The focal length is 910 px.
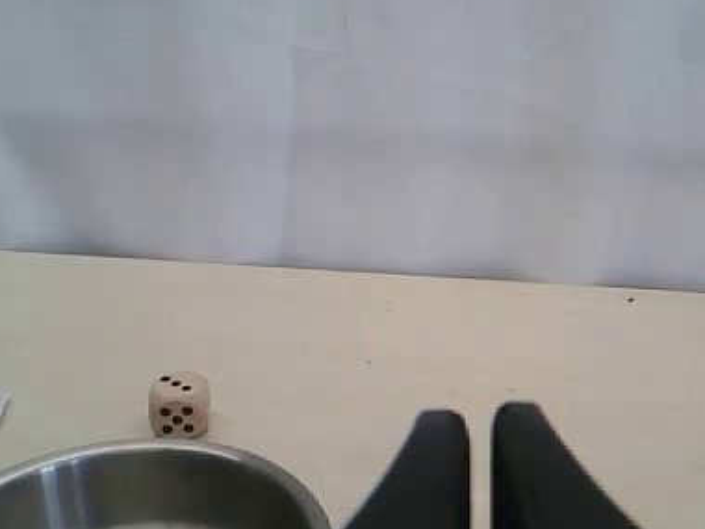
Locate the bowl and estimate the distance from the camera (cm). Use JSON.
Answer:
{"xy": [95, 453], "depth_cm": 44.2}

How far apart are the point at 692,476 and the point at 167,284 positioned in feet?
1.320

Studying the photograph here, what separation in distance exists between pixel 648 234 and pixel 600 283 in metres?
0.055

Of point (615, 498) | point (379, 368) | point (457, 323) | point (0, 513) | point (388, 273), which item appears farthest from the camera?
point (388, 273)

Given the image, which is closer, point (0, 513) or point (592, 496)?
point (592, 496)

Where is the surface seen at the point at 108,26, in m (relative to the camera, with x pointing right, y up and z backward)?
(-0.168, 0.165, -0.659)

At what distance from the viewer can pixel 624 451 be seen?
50.3 centimetres

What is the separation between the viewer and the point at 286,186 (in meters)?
0.700

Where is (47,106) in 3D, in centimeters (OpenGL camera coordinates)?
(-22.0, 11.5, -69.5)

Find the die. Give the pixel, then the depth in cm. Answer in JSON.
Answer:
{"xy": [180, 405], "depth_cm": 50.8}

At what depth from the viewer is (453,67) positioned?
0.636 meters

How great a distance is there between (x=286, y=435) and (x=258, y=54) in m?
0.278

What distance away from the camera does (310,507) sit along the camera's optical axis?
1.305 feet

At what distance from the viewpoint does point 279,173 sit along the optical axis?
2.282ft

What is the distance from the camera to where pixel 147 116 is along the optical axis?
68.8cm

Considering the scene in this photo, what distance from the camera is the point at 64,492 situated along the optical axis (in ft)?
1.430

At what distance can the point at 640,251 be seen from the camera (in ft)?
2.244

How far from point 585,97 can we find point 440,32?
0.111 meters

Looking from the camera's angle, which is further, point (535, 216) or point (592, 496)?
point (535, 216)
